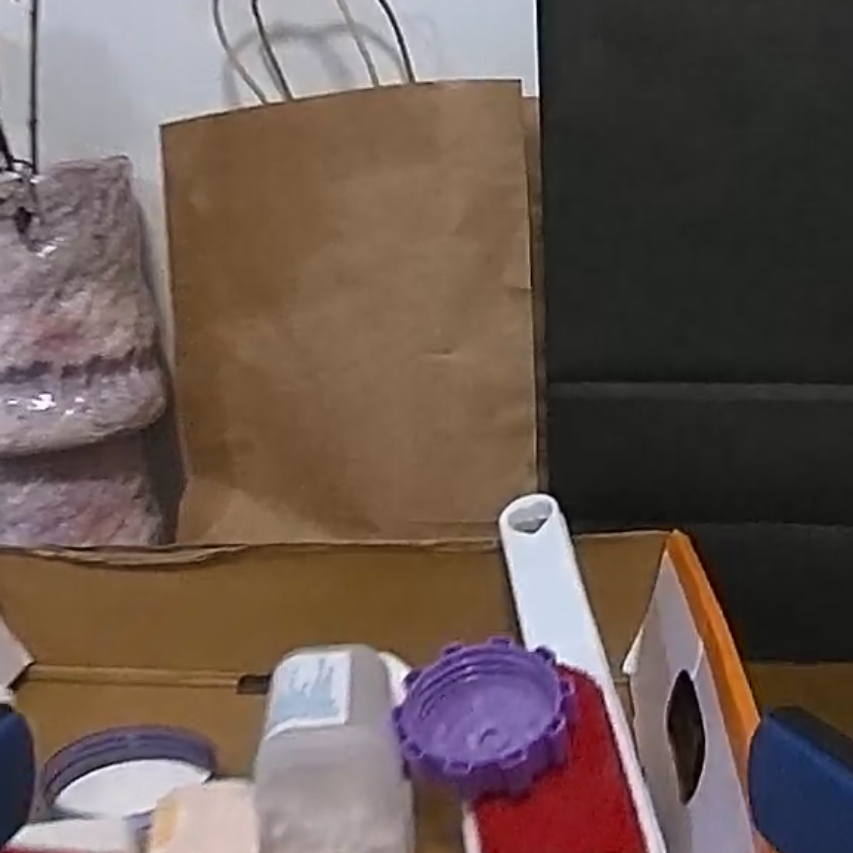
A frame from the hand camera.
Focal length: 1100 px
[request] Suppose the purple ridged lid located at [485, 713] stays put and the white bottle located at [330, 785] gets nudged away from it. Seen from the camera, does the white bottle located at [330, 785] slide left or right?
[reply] Left.
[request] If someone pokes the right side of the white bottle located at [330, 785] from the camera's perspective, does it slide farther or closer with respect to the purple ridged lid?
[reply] Farther.
